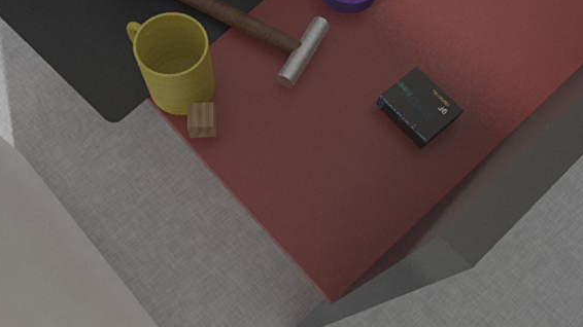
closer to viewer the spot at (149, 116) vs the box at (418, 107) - The box at (418, 107)
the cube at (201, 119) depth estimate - 0.670 meters
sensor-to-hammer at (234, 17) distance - 0.737 meters
